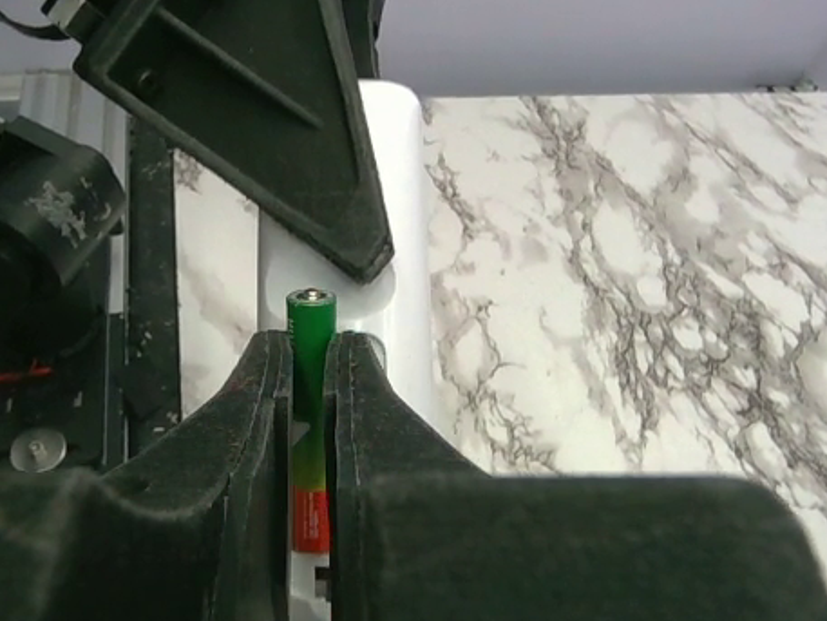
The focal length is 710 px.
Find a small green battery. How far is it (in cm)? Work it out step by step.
Position in the image: (310, 306)
Edges: (311, 290), (311, 551)
Apparent size = 551 - 290 = 261 px
Real size ≈ 5.4 cm
Depth = focal length · real size / apparent size = 710 · 5.4 / 261 = 14.7 cm
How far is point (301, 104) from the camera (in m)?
0.171
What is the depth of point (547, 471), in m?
0.429
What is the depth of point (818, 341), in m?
0.522
